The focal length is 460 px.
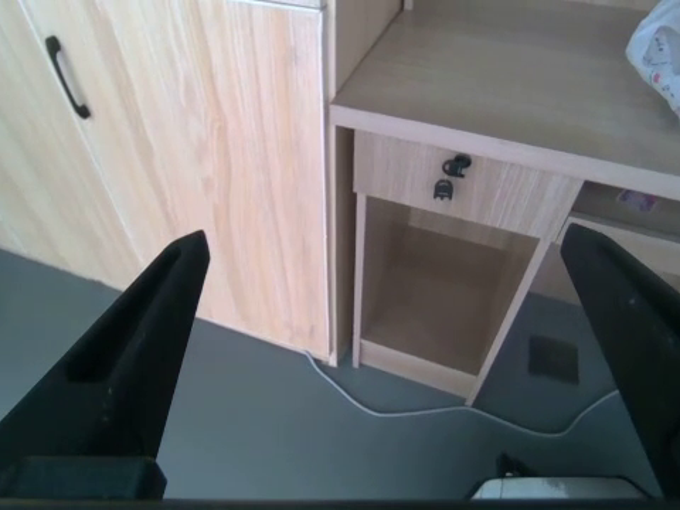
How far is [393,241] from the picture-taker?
1019 mm

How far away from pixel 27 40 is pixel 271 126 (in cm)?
36.4

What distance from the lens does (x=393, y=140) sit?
579 millimetres

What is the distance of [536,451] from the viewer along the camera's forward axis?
0.95 meters

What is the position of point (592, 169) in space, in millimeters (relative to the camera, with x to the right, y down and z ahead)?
(279, -94, 511)

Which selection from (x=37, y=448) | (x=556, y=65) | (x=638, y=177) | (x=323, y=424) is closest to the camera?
(x=37, y=448)

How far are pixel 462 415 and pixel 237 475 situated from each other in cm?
49.1

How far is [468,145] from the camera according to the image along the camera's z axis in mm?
537

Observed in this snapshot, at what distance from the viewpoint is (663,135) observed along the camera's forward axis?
534mm

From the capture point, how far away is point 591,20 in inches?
28.55

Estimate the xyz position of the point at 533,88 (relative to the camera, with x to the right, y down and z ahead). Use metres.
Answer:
(0.248, -0.213, 0.596)

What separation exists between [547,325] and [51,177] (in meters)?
1.13

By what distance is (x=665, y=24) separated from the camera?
1.882 ft

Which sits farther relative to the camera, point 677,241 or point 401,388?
point 401,388

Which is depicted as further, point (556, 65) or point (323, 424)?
point (323, 424)

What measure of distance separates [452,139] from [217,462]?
78.5cm

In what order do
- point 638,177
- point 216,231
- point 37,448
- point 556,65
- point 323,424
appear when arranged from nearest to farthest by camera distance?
point 37,448 < point 638,177 < point 556,65 < point 216,231 < point 323,424

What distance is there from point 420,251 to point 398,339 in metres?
0.25

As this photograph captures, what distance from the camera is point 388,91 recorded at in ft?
1.92

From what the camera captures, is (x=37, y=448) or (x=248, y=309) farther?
(x=248, y=309)

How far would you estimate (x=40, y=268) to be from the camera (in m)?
1.23

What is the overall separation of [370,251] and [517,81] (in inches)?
13.98

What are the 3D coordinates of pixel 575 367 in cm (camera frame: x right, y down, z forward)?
(54.7, 26.3, 106.3)
